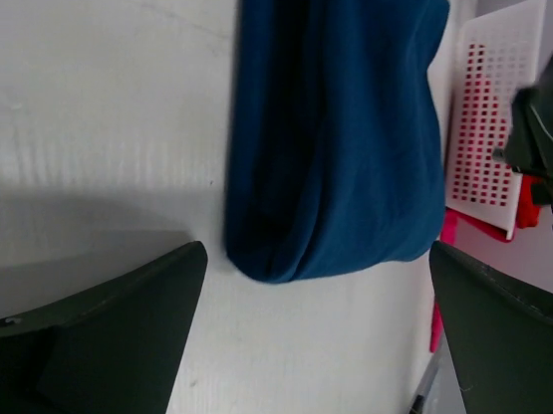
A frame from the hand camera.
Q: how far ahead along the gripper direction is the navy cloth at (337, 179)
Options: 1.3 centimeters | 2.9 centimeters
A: 2.9 centimeters
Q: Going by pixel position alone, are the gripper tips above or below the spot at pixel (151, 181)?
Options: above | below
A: below
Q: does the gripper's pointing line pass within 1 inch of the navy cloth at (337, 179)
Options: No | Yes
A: Yes
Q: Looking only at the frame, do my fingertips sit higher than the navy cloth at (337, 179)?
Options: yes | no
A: no
